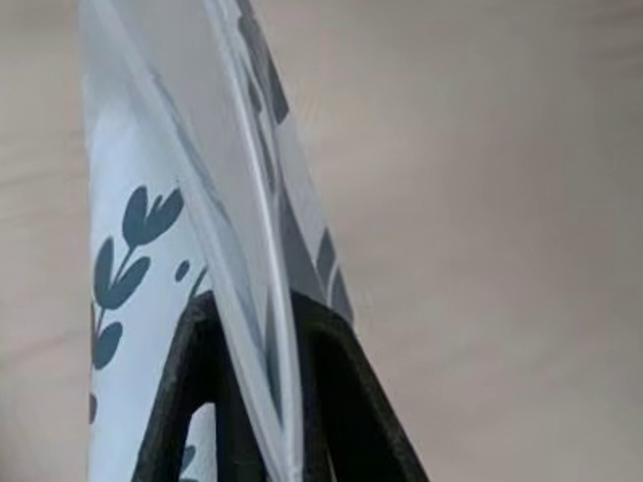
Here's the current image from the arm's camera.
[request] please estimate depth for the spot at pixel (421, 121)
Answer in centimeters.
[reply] Close to 39.9 cm.
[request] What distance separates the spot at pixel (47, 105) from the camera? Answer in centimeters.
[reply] The spot at pixel (47, 105) sits about 38.8 cm away.
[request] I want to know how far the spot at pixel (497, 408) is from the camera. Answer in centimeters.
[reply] About 32.5 cm.
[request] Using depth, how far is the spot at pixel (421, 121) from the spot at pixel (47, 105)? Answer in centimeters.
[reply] 13.9 cm
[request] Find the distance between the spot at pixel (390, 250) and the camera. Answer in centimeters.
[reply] Roughly 36.0 cm.
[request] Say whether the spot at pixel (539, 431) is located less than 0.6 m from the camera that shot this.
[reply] Yes.
